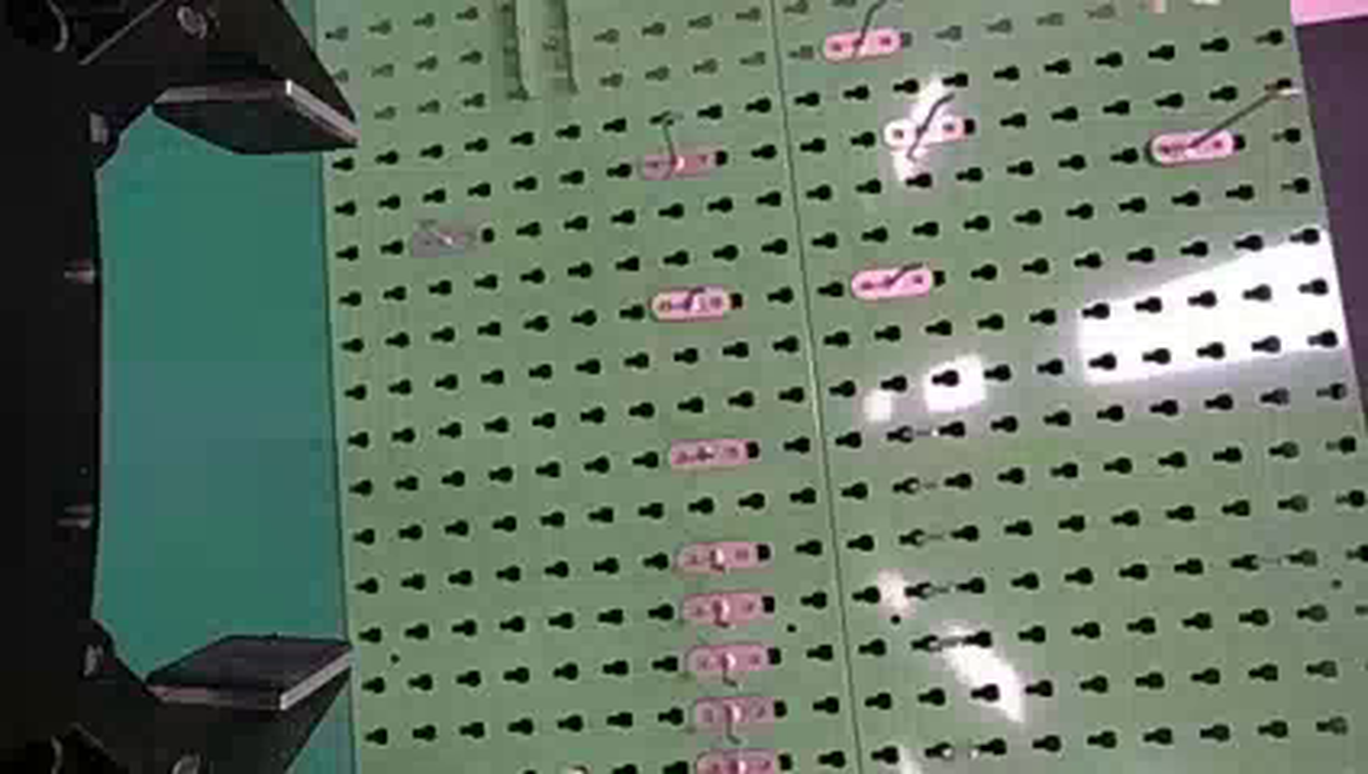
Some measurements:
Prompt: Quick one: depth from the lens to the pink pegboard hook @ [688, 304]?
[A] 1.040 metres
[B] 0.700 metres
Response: B

